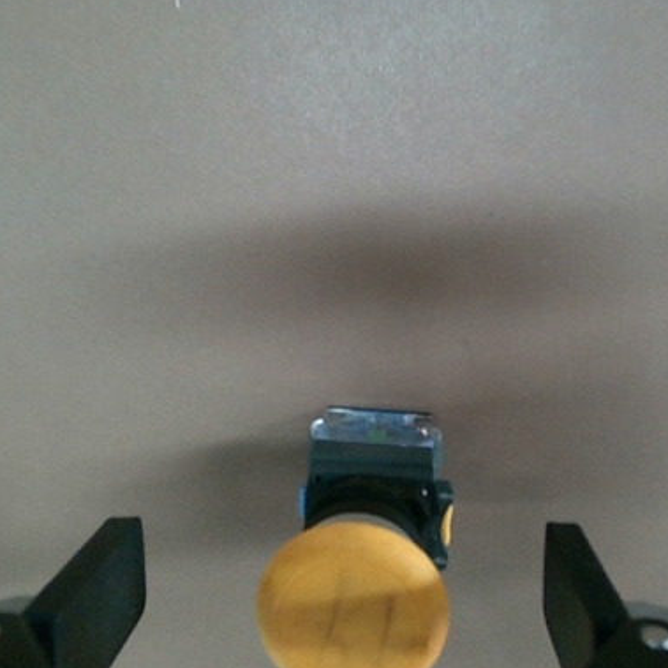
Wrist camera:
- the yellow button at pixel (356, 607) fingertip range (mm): 30
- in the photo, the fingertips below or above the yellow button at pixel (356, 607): above
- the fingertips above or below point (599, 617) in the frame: above
